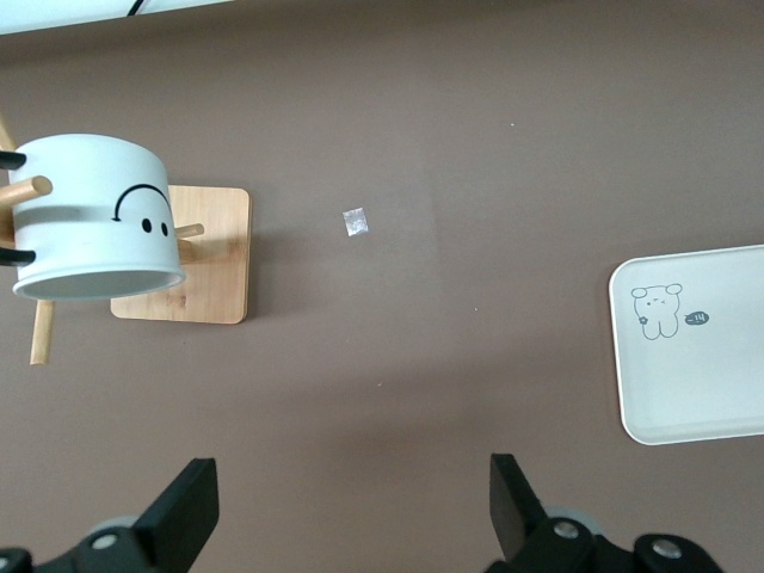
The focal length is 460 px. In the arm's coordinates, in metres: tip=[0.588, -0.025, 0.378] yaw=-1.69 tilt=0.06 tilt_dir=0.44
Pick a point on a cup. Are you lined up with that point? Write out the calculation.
Cup: at (94, 217)
Spot straight below the gripper: (388, 333)
Offset right in the image ≈ -0.160 m
Offset up in the image ≈ 0.104 m
Image right, in the arm's axes = (cos(yaw), sin(yaw)) = (cos(-1.69), sin(-1.69)) = (-0.119, -0.993)
Image up, in the arm's axes = (-sin(yaw), cos(yaw)) = (0.993, -0.119)
Move = offset right × image right + offset up × image up = -0.160 × (-0.119, -0.993) + 0.104 × (0.993, -0.119) = (0.122, 0.147) m
Goal = tip + move = (0.588, -0.025) + (0.122, 0.147) = (0.710, 0.122) m
Length of the move = √(0.122² + 0.147²) = 0.191 m
Lined up (within 0.02 m)? 0.191 ≥ 0.02, so no
